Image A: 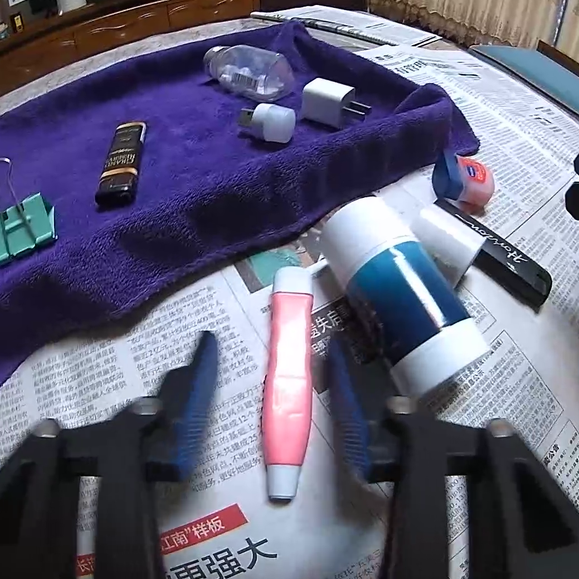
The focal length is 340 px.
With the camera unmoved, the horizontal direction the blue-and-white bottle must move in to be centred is left.
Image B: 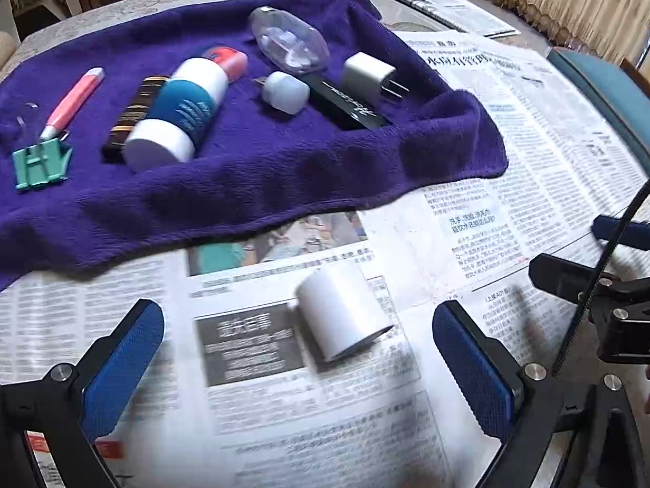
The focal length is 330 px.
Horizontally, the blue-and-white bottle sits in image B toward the left.
